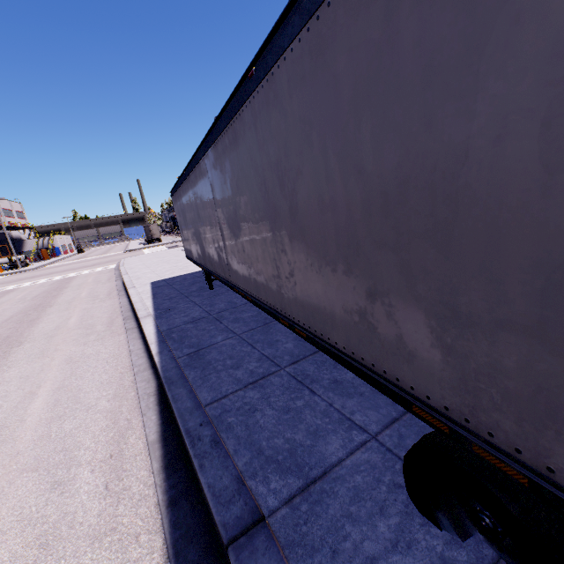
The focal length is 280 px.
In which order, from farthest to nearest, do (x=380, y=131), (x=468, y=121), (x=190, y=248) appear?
1. (x=190, y=248)
2. (x=380, y=131)
3. (x=468, y=121)

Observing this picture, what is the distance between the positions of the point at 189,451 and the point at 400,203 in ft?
10.8

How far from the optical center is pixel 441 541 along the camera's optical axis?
192 cm

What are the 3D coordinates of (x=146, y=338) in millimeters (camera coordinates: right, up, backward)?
(-3079, -1294, -6418)

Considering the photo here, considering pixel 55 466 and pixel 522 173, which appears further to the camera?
pixel 55 466

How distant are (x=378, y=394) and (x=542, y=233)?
2837 millimetres

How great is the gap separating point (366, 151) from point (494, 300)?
1081mm

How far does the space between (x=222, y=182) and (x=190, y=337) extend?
3.34 metres

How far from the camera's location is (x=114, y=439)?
3.81m

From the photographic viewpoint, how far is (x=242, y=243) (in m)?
4.46

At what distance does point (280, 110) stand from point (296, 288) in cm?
170

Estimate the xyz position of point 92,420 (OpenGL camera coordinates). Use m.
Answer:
(-2.86, -2.10, -4.27)

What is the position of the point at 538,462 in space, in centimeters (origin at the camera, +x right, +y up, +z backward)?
(116, -81, -127)

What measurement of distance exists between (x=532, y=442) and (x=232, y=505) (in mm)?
2226

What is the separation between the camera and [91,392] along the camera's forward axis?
5070 mm

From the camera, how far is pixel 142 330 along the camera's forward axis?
764 cm

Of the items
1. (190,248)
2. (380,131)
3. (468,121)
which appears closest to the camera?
(468,121)

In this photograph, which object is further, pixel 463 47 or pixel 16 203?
pixel 16 203

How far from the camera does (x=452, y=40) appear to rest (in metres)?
1.16

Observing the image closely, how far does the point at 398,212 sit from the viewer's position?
161 cm

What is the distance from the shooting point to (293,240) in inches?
113

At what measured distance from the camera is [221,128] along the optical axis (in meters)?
3.94

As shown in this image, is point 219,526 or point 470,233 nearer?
point 470,233
